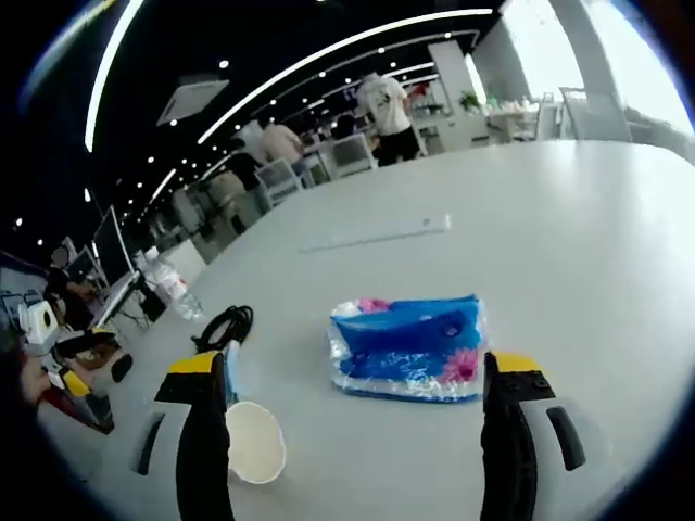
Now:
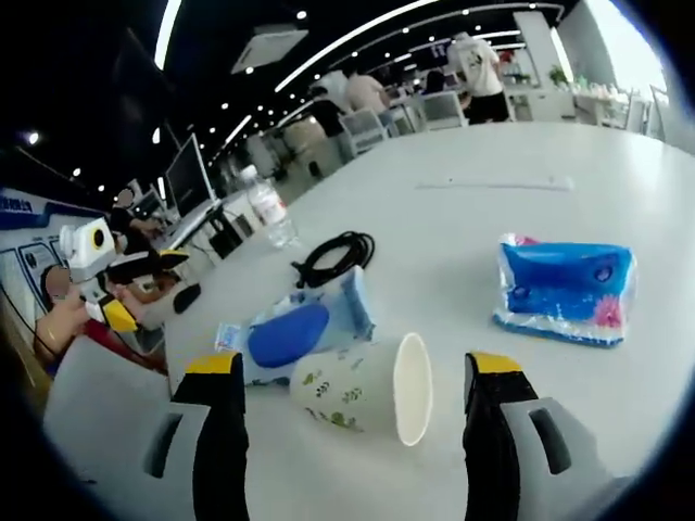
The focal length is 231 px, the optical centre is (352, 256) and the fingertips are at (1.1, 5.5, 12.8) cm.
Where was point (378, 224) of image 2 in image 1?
[263, 292]
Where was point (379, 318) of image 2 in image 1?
[248, 389]
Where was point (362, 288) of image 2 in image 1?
[234, 362]
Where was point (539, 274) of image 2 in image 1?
[376, 339]
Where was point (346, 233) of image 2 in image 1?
[231, 308]
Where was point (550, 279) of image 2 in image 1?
[389, 343]
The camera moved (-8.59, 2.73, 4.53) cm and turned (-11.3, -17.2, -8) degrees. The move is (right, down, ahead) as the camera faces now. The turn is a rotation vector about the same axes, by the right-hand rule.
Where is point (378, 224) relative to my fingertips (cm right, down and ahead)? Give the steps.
In image 1: (263, 292)
Lens distortion: too large to triangulate
Depth by eye ≈ 36.9 cm
Right of the camera ≈ 4.3 cm
Down from the camera ≈ -5.2 cm
Offset = (right, down, depth) − fingertips = (4.3, -5.2, 36.9) − (1.1, 5.5, 12.8) = (3.2, -10.7, 24.1) cm
Between the fingers? no
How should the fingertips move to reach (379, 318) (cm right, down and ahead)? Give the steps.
In image 1: (248, 389)
Lens distortion: too large to triangulate
Depth by eye ≈ 21.7 cm
Right of the camera ≈ 2.7 cm
Down from the camera ≈ 6.1 cm
Offset = (right, down, depth) − fingertips = (2.7, 6.1, 21.7) − (1.1, 5.5, 12.8) = (1.6, 0.6, 8.9) cm
Between the fingers? no
